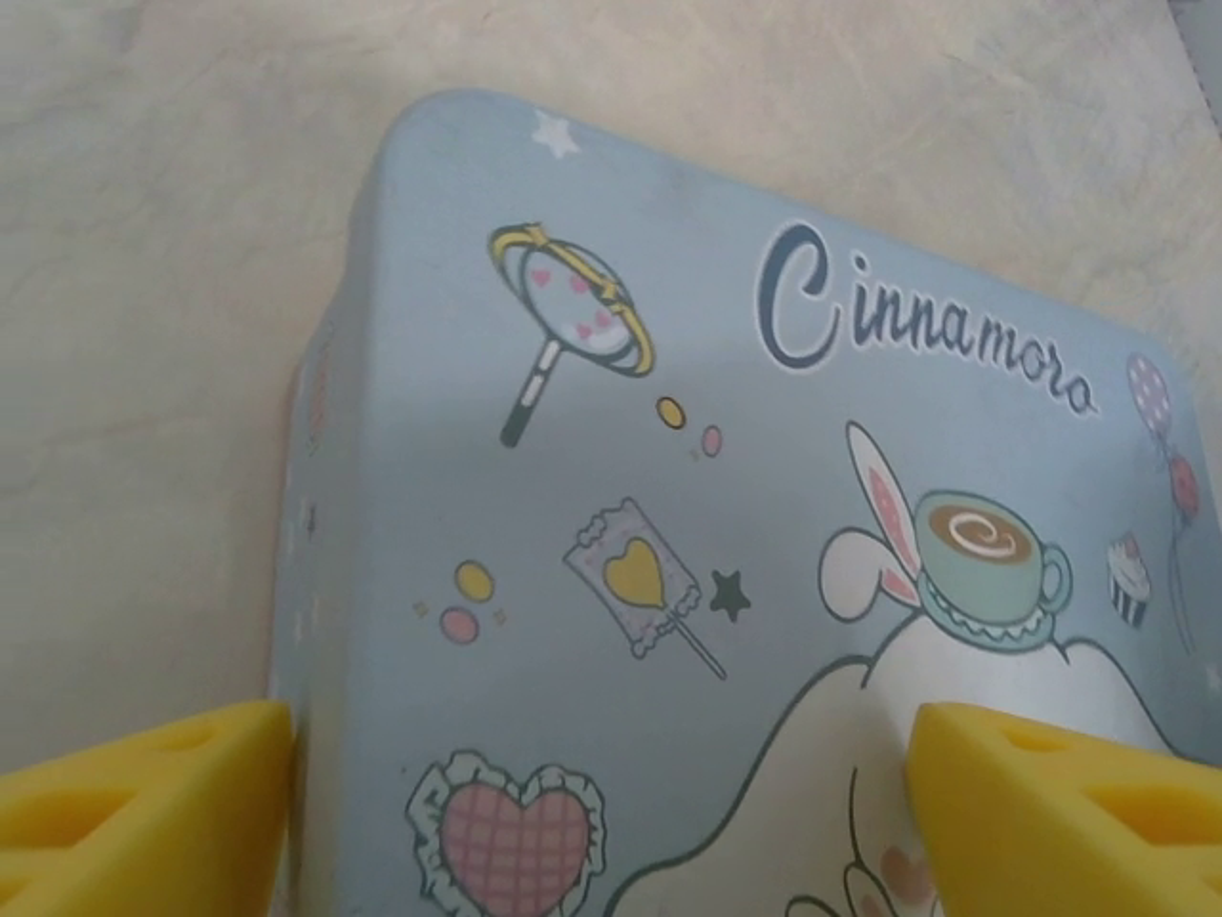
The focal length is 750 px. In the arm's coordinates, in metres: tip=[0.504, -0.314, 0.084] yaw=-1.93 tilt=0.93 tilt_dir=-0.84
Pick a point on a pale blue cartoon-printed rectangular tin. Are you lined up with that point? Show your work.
Pale blue cartoon-printed rectangular tin: at (690, 478)
Going straight down, the gripper lands at: (606, 744)
Offset right in the image ≈ 0.005 m
Offset up in the image ≈ 0.032 m
Image right, in the arm's axes = (cos(yaw), sin(yaw)) = (cos(-1.93), sin(-1.93)) = (-0.352, -0.936)
Image up, in the arm's axes = (-sin(yaw), cos(yaw)) = (0.936, -0.352)
Move = offset right × image right + offset up × image up = 0.005 × (-0.352, -0.936) + 0.032 × (0.936, -0.352) = (0.028, -0.016) m
Goal = tip + move = (0.504, -0.314) + (0.028, -0.016) = (0.532, -0.330) m
Distance to move = √(0.028² + (-0.016)²) = 0.032 m
Lined up (within 0.02 m)? 0.032 ≥ 0.02, so no
